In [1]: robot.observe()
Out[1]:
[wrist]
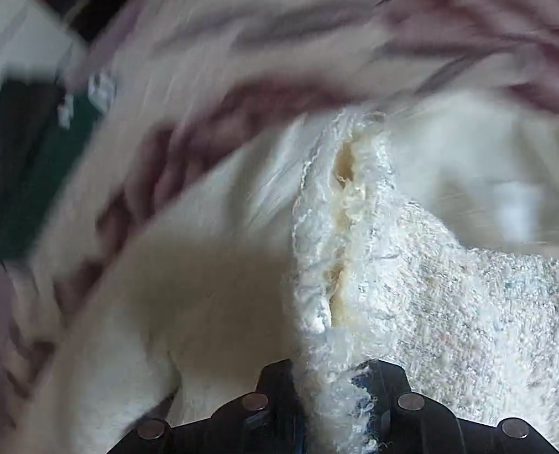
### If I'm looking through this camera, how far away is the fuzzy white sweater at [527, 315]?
14.7 cm

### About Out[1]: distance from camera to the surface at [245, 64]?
40.9 cm

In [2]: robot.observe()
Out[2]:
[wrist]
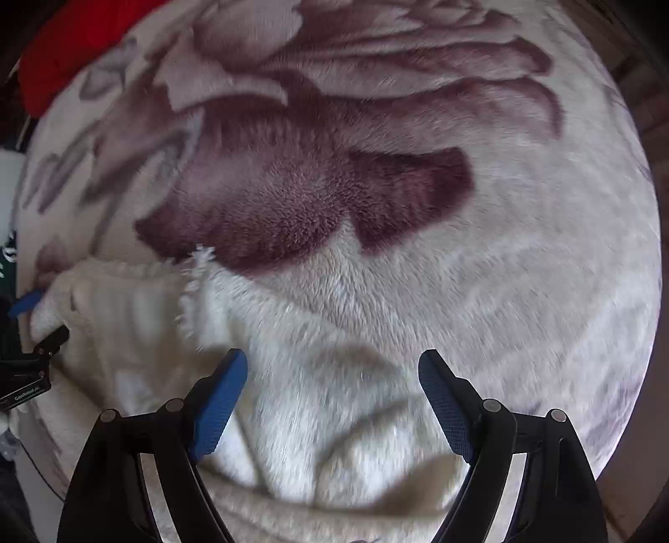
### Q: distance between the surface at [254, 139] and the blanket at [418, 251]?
11.1 cm

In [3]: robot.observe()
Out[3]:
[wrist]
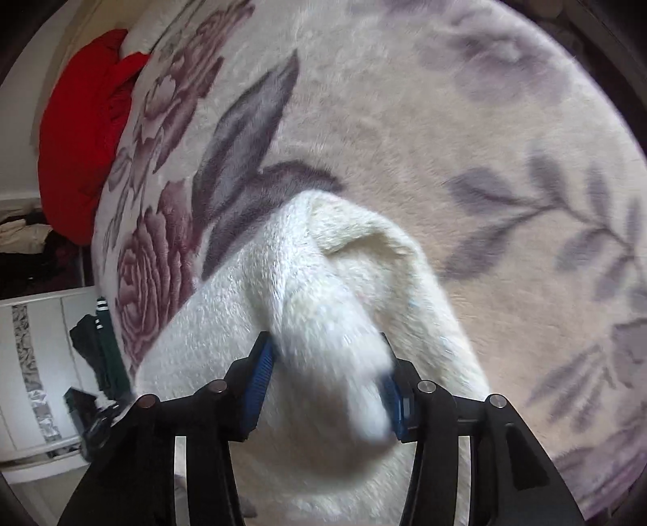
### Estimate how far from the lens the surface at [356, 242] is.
16.4 cm

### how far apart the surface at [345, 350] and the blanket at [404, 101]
18.4 cm

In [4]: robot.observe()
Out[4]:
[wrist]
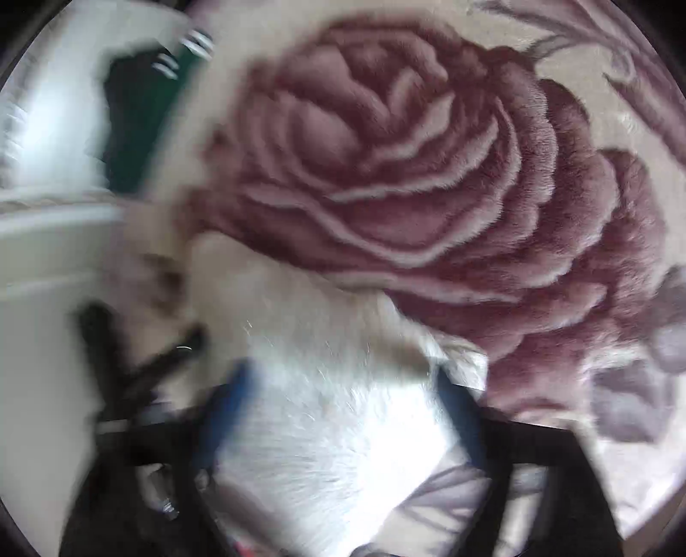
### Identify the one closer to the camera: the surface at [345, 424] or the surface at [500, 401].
The surface at [345, 424]

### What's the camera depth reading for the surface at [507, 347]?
17.4 cm

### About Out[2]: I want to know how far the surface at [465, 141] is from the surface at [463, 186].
2.9 cm

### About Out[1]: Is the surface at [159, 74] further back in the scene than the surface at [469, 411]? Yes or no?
Yes

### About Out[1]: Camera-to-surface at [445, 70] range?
30.7 cm

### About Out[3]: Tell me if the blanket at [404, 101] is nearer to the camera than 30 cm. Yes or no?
Yes

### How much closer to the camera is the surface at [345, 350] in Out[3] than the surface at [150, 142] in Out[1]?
31.6 cm

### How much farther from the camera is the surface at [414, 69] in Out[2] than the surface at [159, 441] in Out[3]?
6.5 cm

